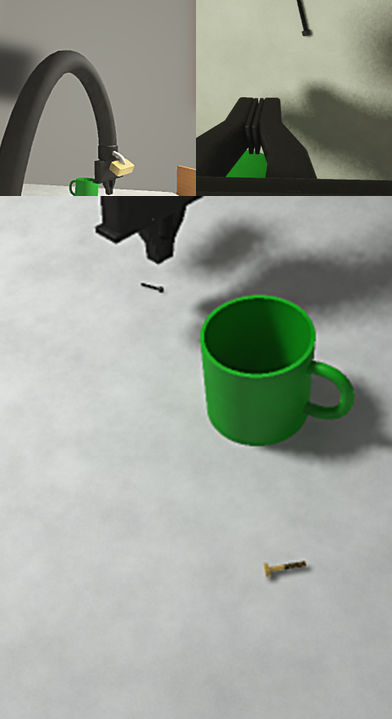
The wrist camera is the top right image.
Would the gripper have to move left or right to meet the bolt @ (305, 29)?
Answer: My answer: right.
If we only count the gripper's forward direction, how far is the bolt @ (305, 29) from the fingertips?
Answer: 2.2 inches or so.
